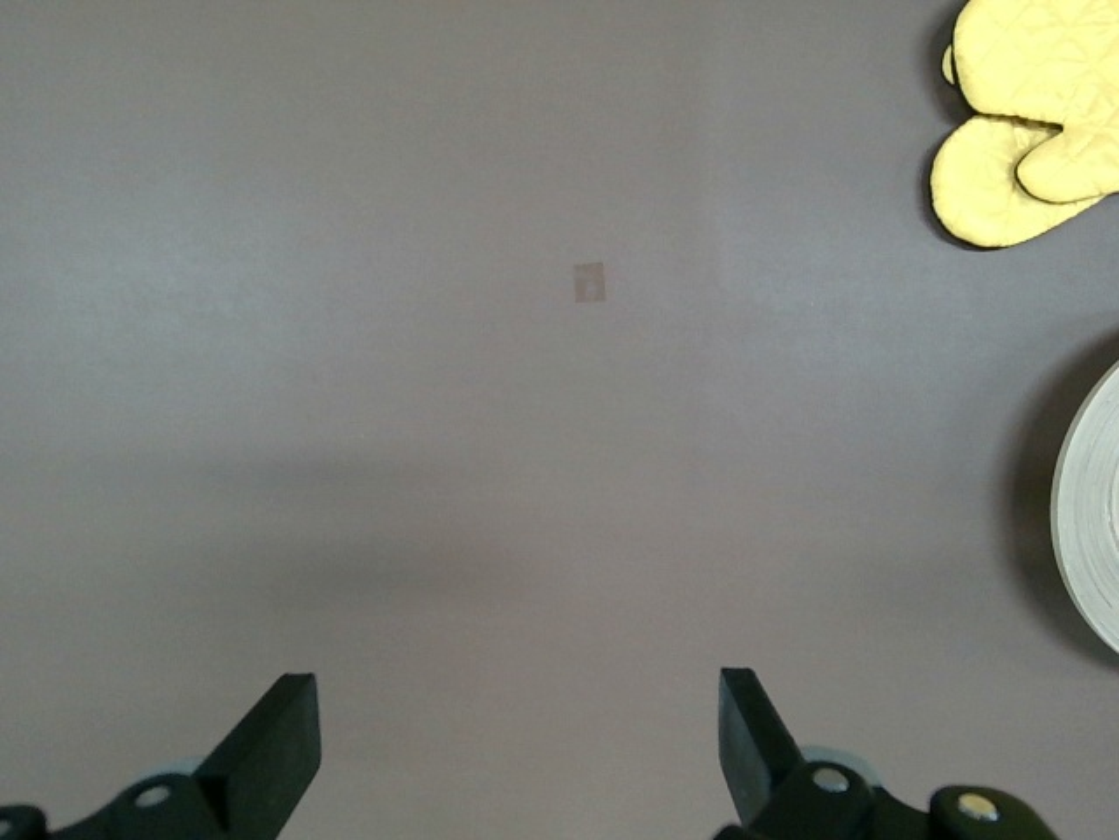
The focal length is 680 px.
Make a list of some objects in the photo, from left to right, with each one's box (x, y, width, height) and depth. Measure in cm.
yellow oven mitt: [930, 116, 170, 132], 50.3 cm
yellow oven mitt: [944, 0, 175, 203], 48.1 cm

